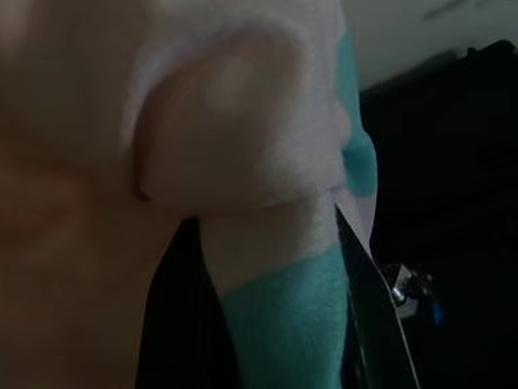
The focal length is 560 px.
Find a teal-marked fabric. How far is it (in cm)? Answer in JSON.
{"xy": [285, 315], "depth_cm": 6.7}
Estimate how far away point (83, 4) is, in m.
0.071
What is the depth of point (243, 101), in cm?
6.8
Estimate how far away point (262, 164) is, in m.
0.069
